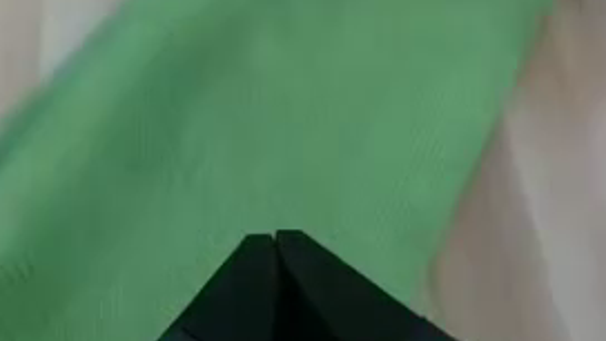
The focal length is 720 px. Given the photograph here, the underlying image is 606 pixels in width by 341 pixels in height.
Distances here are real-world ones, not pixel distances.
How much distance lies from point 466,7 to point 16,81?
0.448 feet

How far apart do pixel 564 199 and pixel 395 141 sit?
5.2 cm

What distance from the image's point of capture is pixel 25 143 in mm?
162

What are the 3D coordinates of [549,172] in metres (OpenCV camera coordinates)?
(0.068, 0.000, 0.214)

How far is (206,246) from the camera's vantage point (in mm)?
168

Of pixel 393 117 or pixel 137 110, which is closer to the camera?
pixel 137 110

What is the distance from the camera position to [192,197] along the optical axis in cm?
17.3

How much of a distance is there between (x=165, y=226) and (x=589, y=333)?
11.0 centimetres

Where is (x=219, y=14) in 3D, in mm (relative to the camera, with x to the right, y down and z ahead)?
(-24, -43, 198)

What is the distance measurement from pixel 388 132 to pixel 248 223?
0.049m

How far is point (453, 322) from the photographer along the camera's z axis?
0.602 feet

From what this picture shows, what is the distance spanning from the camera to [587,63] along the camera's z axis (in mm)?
239

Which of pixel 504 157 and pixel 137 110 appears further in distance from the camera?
pixel 504 157

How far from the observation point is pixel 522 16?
0.237 metres

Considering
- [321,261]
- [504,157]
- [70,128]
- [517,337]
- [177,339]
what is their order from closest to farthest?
1. [177,339]
2. [321,261]
3. [70,128]
4. [517,337]
5. [504,157]

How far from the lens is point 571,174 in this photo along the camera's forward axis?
21.6 centimetres

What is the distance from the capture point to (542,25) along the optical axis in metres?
0.241

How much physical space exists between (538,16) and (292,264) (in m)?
0.177

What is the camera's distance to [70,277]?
154 millimetres

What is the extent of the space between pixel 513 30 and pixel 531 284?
0.082 meters

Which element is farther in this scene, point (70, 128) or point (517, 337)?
point (517, 337)

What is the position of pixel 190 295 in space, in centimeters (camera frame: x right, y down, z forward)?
(-2.6, 2.8, 16.2)

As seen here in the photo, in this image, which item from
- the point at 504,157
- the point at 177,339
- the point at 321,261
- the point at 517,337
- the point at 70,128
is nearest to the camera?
the point at 177,339
